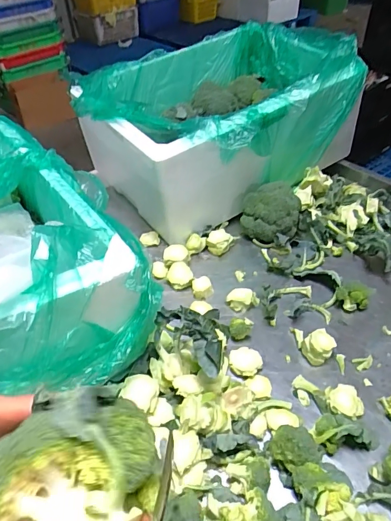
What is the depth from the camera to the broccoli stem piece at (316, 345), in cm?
67.7
